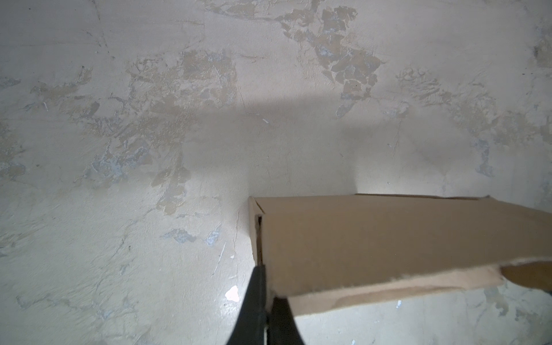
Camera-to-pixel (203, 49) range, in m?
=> Approx. 0.274 m
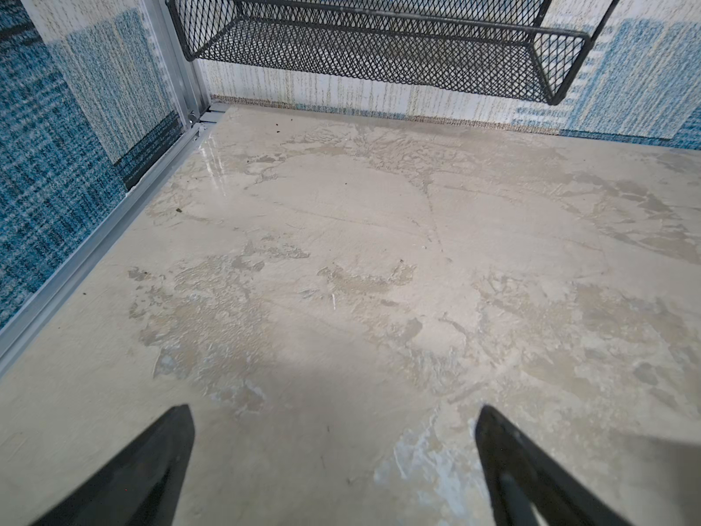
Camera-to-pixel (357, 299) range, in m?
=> Approx. 0.212 m
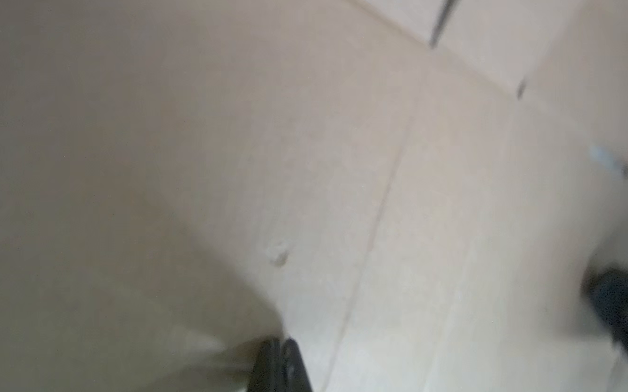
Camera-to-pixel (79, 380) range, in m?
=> Approx. 0.074 m
